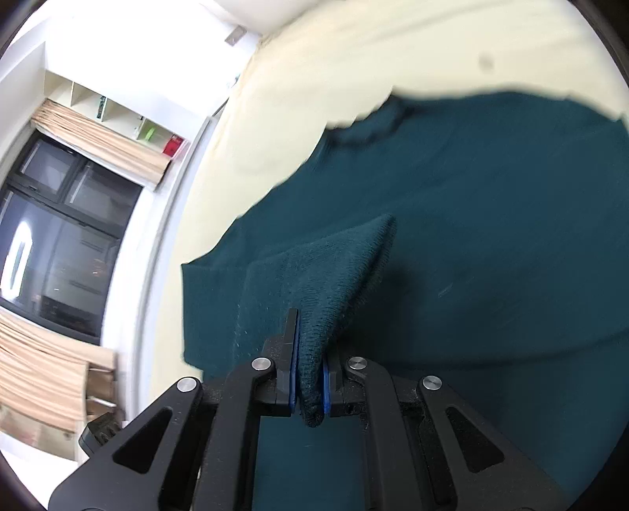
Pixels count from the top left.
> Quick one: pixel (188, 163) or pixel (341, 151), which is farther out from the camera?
pixel (188, 163)
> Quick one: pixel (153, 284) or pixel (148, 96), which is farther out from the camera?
pixel (148, 96)
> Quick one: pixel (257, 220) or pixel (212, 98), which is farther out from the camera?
pixel (212, 98)
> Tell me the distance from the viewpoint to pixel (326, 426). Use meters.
0.166
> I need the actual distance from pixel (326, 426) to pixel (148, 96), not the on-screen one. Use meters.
2.137
